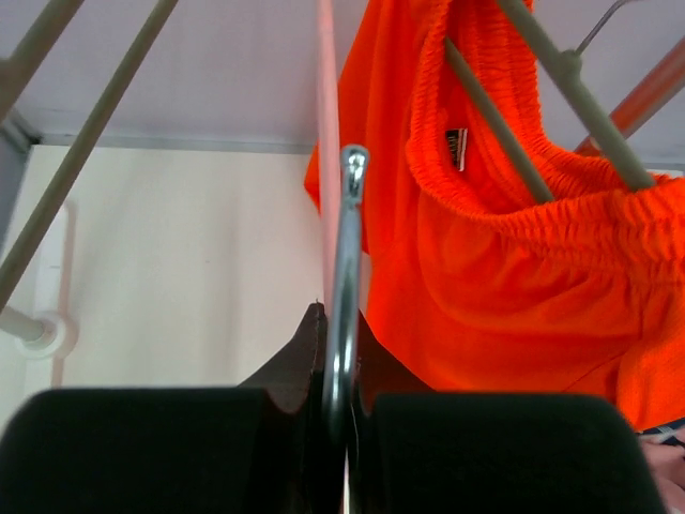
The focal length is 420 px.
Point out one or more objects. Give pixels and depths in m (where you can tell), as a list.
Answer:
- orange shorts (514, 269): 0.290 m
- hanger hook (345, 278)

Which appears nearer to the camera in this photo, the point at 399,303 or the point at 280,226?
the point at 399,303

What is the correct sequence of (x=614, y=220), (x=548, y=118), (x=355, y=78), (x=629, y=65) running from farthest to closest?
(x=548, y=118), (x=629, y=65), (x=355, y=78), (x=614, y=220)

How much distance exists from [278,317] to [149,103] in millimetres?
351

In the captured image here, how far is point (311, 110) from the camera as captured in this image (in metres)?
0.612

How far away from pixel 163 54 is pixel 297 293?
0.346 metres

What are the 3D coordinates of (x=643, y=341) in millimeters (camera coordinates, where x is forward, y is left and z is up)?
(202, -147, -39)

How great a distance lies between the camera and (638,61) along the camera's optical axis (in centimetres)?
55.7

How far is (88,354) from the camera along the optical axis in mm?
510

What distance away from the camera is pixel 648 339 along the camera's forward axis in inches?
7.89

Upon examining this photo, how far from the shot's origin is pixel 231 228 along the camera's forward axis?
1.967 ft

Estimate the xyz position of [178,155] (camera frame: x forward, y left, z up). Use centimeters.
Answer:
(63.3, 25.3, 16.0)

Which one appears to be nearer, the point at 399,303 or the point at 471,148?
the point at 471,148

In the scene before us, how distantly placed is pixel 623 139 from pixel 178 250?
52.5 centimetres

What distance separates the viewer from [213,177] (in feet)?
2.058

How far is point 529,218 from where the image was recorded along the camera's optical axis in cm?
23.5

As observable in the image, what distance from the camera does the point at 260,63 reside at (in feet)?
1.739

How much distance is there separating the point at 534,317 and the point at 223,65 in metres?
0.476
